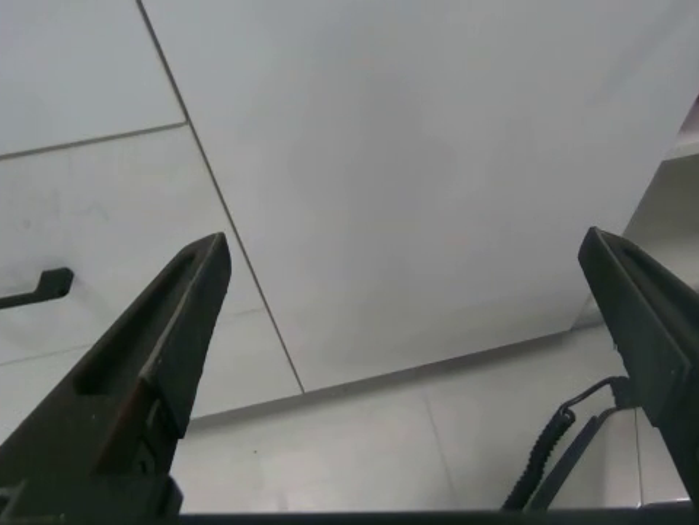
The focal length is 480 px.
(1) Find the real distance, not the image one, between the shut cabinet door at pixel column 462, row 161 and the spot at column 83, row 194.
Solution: 27.3 centimeters.
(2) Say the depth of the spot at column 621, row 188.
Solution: 44.6 centimeters.
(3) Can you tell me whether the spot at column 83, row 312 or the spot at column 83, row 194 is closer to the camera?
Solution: The spot at column 83, row 194.
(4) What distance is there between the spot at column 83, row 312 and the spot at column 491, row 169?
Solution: 37.1 centimeters.
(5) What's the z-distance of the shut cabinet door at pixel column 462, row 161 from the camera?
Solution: 37.2 centimeters.
